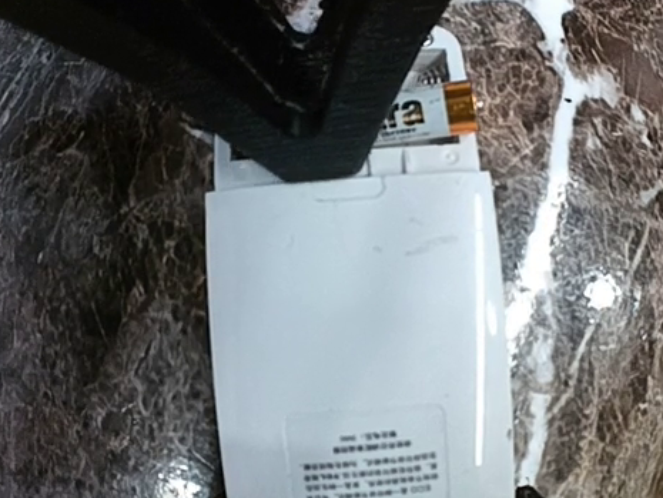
Kindly provide the distance between the surface at [50, 179] and the surface at [17, 133]. Tell me briefly. ~1.8 cm
depth from camera for the surface at [645, 347]
Tell me briefly. 10.2 cm or so.
What depth would a depth sensor at the camera report for the surface at [73, 93]? Tell me briefly. I'd estimate 10.9 cm.
Between the surface at [334, 467] and the surface at [173, 243], what's closest to the camera? Tell me briefly. The surface at [334, 467] is in front.
What distance is the surface at [17, 133] from the camera at? Tell me briefly. It's about 10.7 cm away.
Estimate the distance that separates the surface at [73, 93] and the surface at [334, 467]. Tell me briefly. The distance is about 10.6 cm.
